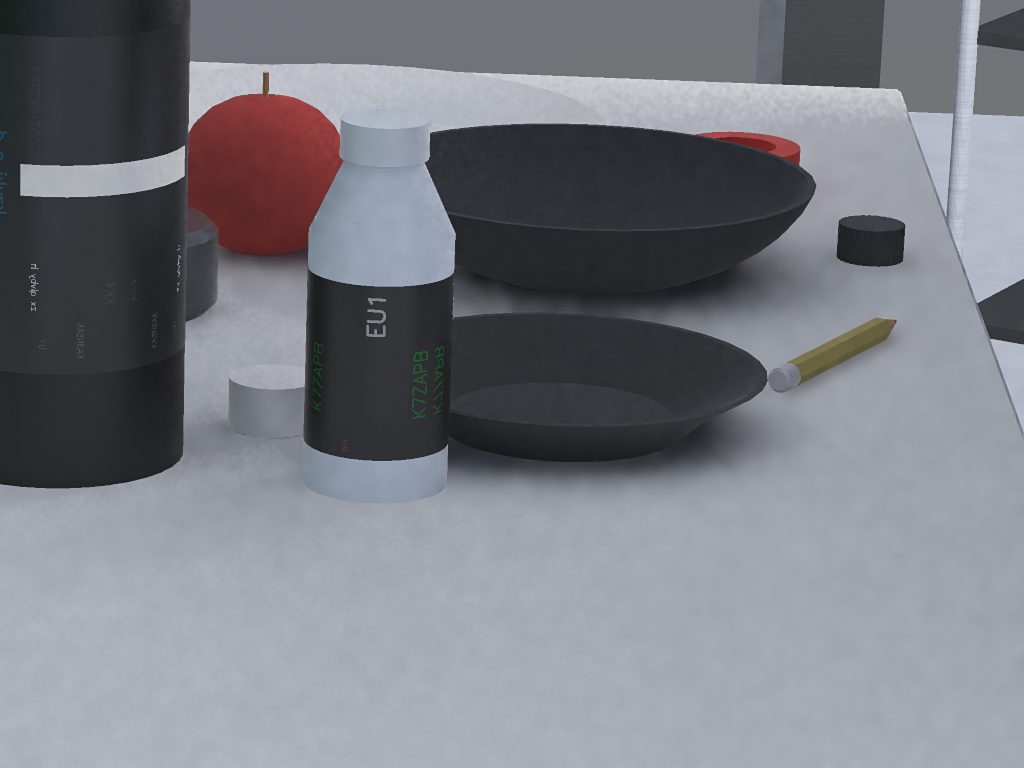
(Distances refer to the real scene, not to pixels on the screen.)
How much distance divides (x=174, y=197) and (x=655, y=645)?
0.248 m

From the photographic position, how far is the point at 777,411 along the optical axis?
5.047 ft

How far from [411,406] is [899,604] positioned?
184 mm

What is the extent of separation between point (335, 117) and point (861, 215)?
0.996 ft

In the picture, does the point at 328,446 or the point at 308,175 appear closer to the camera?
the point at 328,446

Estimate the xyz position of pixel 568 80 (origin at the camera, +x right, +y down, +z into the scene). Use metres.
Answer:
(0.028, -0.150, 2.077)

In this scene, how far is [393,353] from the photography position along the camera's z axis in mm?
1402

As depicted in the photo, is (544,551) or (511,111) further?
(511,111)

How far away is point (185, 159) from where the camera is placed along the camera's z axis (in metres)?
1.425

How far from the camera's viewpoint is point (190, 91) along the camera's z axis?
6.418 feet

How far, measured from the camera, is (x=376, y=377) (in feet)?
4.604

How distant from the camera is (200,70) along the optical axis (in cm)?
206.7

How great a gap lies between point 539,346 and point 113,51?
0.247 meters

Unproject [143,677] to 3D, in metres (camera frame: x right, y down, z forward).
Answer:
(-0.109, 0.087, 1.247)

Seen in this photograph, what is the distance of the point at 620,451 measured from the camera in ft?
4.812

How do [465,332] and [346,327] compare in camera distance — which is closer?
[346,327]

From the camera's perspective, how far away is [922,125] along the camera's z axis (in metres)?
6.161

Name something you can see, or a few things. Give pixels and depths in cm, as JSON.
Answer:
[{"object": "pencil", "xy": [830, 354], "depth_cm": 158.9}, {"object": "bowl", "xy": [609, 196], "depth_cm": 178.8}]
